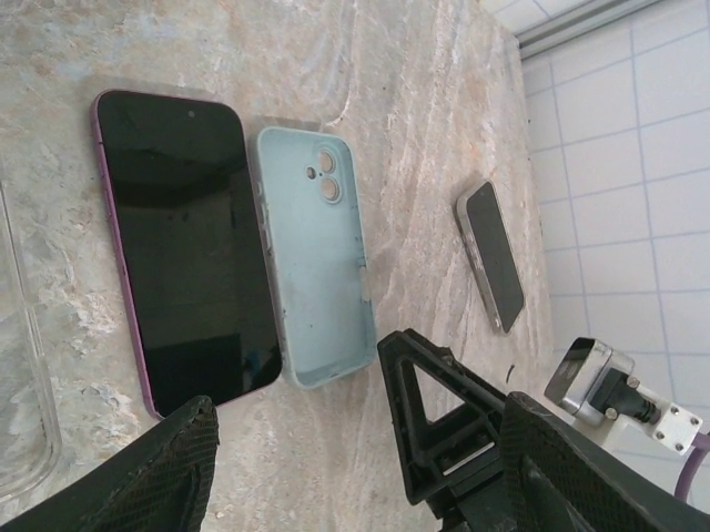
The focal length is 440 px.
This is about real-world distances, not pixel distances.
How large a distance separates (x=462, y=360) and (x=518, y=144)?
0.30 metres

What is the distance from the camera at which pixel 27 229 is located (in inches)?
6.40

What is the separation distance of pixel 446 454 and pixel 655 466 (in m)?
0.51

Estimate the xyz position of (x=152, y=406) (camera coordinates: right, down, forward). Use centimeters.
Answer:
(-8.6, 5.9, 18.4)

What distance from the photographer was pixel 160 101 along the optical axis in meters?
0.20

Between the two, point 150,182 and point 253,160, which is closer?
point 150,182

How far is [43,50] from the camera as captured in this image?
0.17m

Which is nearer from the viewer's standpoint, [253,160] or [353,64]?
[253,160]

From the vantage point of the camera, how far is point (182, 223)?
7.83 inches

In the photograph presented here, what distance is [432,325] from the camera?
356 millimetres

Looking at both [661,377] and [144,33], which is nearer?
[144,33]

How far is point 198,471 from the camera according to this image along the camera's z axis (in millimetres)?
84

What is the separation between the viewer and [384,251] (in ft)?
1.05

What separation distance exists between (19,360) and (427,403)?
0.27 m

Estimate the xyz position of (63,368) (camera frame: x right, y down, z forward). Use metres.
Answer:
(-0.112, 0.039, 0.167)

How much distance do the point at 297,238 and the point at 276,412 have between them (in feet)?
0.33

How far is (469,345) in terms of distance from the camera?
0.40 meters

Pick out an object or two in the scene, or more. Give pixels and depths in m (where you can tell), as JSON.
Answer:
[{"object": "light blue phone case", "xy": [316, 272], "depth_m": 0.268}, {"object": "clear case", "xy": [22, 377]}]
